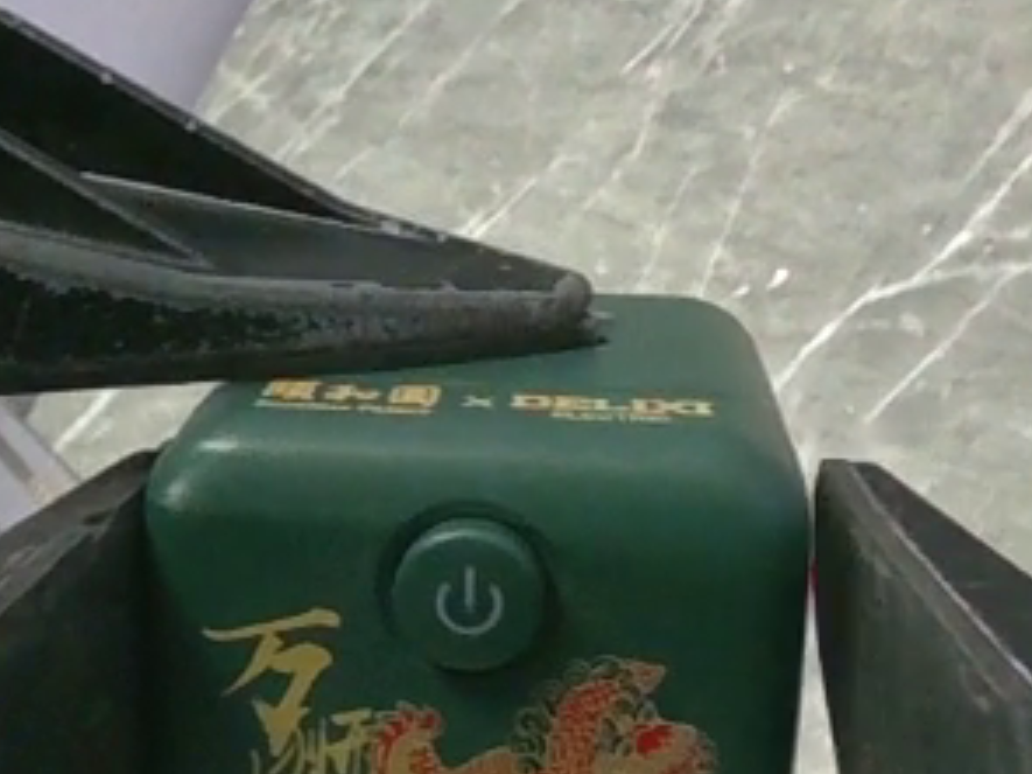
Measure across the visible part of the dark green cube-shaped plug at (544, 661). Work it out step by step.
Physical size ≈ 5.4 cm
Edge pixels: (155, 661), (799, 661)
Size in pixels = 799 - 155 = 644 px
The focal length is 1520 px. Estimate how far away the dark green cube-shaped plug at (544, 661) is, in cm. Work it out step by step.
Depth = focal length * physical size / size in pixels = 1520 * 5.4 / 644 = 12.7 cm
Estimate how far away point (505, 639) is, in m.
0.122
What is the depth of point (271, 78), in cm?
65.0
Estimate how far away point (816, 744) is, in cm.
42.3
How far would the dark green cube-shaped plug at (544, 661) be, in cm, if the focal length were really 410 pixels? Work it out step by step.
Depth = focal length * physical size / size in pixels = 410 * 5.4 / 644 = 3.4 cm
